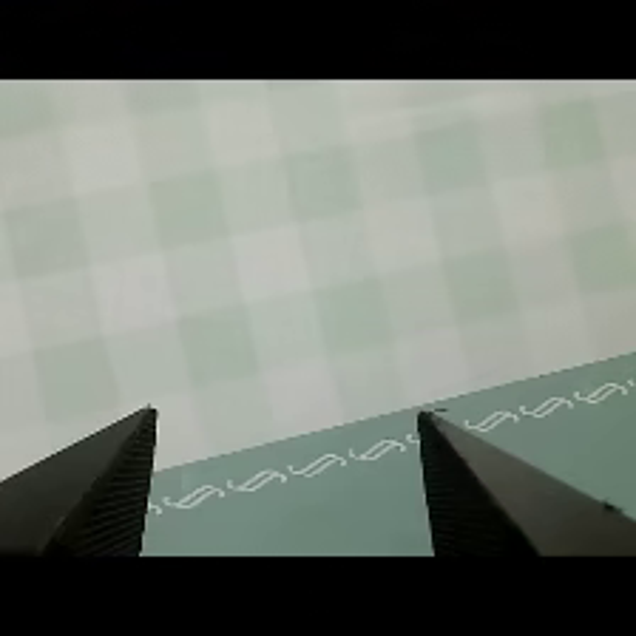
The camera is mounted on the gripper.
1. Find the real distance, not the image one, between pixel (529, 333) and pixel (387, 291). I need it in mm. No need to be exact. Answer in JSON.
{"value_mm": 88}
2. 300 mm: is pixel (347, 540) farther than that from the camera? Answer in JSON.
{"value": true}
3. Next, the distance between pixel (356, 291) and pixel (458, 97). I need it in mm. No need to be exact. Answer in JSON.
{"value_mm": 132}
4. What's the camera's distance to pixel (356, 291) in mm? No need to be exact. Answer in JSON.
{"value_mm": 387}
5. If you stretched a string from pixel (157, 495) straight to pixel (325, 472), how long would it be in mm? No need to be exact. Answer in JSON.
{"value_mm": 91}
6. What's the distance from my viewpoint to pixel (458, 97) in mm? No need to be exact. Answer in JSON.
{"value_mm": 403}
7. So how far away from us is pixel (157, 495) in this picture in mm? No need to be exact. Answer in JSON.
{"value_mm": 363}
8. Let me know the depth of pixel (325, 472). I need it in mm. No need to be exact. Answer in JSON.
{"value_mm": 377}
